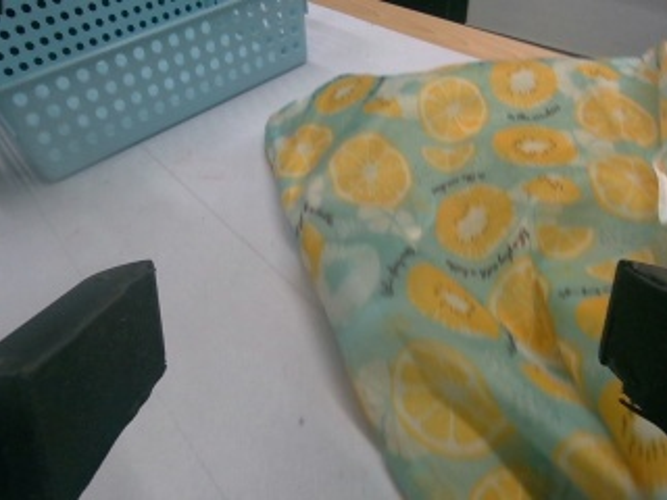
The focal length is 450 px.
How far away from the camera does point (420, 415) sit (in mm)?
183

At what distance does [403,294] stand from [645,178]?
145 mm

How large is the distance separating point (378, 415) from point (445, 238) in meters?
0.106

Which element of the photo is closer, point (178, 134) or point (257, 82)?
point (178, 134)

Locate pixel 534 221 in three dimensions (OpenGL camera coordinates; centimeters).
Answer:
(10.4, 1.5, -23.3)

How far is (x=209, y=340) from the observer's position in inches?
9.74

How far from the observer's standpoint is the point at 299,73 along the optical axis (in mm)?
451

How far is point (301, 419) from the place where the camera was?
21.2 centimetres

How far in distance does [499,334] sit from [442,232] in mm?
83

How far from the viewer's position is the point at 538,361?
186 mm

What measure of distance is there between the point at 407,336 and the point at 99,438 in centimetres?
13.6

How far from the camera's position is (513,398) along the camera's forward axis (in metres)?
0.167

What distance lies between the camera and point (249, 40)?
40.3cm

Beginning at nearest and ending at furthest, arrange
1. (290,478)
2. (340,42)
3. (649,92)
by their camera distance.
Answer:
1. (290,478)
2. (649,92)
3. (340,42)

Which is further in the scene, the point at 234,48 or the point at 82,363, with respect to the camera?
the point at 234,48

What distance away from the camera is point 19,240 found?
0.318 metres

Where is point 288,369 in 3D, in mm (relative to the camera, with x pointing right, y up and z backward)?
(-23, -61, -230)

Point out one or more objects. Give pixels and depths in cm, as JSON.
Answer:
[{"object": "cloth", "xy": [524, 209], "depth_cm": 23.9}]
